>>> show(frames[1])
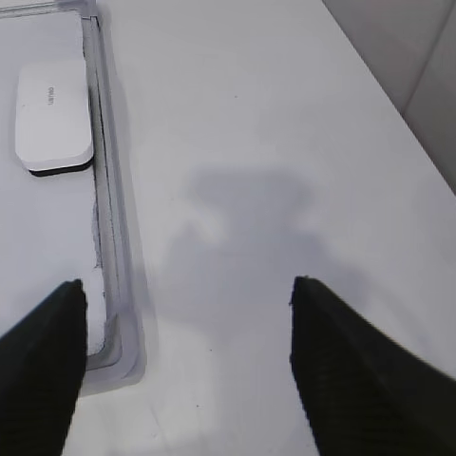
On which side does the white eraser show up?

left

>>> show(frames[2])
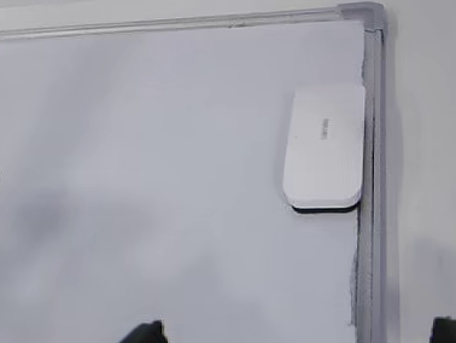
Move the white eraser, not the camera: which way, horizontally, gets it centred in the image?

left

